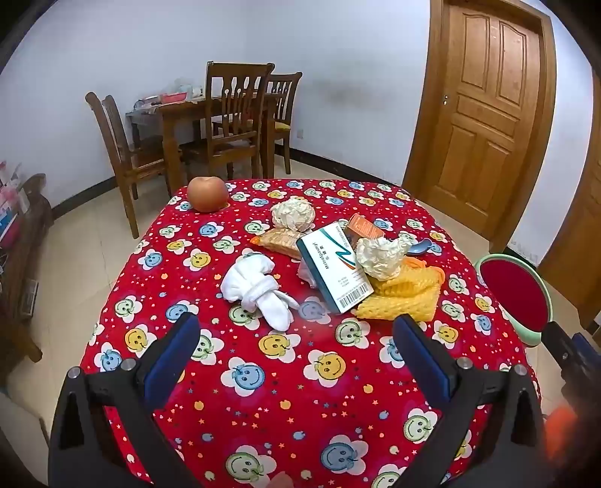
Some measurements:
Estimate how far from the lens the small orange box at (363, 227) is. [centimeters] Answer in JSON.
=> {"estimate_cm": 28.7}
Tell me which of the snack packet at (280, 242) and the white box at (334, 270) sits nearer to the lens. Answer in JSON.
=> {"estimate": "white box"}
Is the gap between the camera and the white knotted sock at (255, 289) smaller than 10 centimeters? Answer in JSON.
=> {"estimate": false}
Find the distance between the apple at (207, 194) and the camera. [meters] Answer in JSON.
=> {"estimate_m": 0.367}
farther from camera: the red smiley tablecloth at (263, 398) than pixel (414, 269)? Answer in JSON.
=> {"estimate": false}
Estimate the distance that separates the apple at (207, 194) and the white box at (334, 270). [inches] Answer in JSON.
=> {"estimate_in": 10.3}
